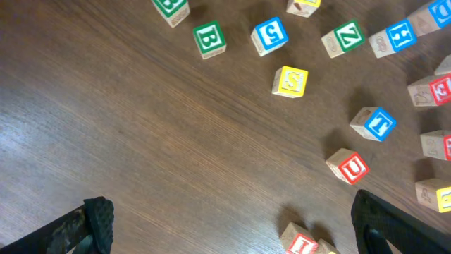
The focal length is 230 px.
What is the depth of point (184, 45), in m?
0.29
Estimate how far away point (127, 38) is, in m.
0.28
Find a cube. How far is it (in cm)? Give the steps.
Pixel: (373, 123)
Edge pixels: (363, 136), (384, 110)
Size in the image = sqrt((384 - 363)^2 + (136 - 110)^2) = 33 px
Actual size ≈ 3.9 cm
Depth = focal length * actual size / size in the image = 230 * 3.9 / 33 = 27.2 cm
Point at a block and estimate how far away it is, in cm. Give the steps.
Pixel: (268, 36)
Edge pixels: (253, 44), (284, 28)
Size in the image = sqrt((284 - 253)^2 + (44 - 28)^2) = 35 px
Actual size ≈ 4.0 cm
Depth = focal length * actual size / size in the image = 230 * 4.0 / 35 = 26.3 cm
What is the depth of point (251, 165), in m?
0.30
